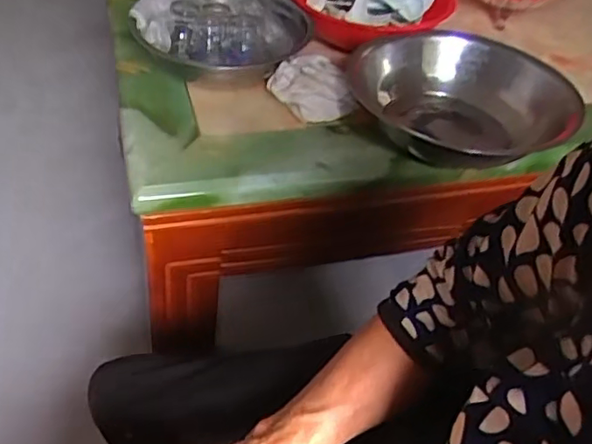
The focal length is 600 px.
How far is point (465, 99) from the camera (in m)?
0.737
